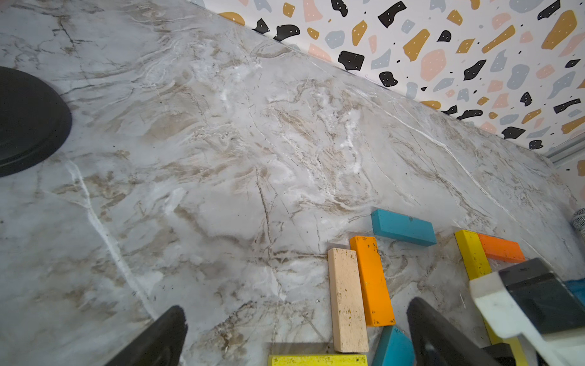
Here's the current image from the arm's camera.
Find the distance between the spot at (371, 260) and the spot at (83, 70). In millimeters, please. Digits only.
393
What's the z-distance of the spot at (484, 296) from the camera (millimeters)? Digits only.
143
How far is the spot at (371, 260) from where the picture was taken (millimeters)? Digits only.
241
The spot at (533, 25) is how far from the camera (millimeters)? Digits only.
418
Please tell me the depth of the spot at (449, 178) as seen from the camera. In millimeters, please. Digits only.
398
How far back from the lens is the spot at (462, 193) (millimeters)? Digits only.
390
